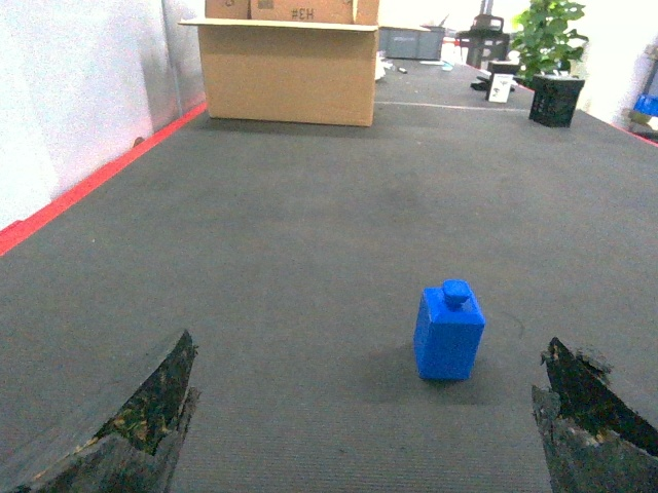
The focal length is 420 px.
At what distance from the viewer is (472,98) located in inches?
64.18

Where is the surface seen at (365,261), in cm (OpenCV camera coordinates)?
(3.5, 0.5, 53.9)

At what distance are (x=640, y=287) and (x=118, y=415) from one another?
0.603 meters

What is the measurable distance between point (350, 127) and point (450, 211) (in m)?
0.539

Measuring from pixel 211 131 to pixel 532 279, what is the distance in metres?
0.838

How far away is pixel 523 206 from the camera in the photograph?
71.6 cm

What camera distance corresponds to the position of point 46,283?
47.6cm

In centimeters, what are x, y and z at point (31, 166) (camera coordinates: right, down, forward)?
(-47.5, -14.1, 64.1)

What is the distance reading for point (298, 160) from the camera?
0.877 m

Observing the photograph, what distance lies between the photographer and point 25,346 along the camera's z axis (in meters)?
0.390

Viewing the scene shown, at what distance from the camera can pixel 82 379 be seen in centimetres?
35.8

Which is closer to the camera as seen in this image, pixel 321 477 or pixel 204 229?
pixel 321 477

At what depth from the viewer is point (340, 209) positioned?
67.7 centimetres

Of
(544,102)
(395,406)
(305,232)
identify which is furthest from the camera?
(544,102)

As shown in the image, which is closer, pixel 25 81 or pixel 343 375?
pixel 343 375

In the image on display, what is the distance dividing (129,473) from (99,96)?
91.7cm

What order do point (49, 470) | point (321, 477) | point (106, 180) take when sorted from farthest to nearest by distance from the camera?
point (106, 180) → point (321, 477) → point (49, 470)

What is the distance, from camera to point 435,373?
0.364 metres

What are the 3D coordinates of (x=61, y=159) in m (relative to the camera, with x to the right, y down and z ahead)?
(-0.474, -0.168, 0.707)

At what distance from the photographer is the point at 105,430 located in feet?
0.222

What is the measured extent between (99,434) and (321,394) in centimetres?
30.1

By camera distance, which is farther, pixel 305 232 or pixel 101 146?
pixel 101 146

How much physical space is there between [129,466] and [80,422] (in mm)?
12
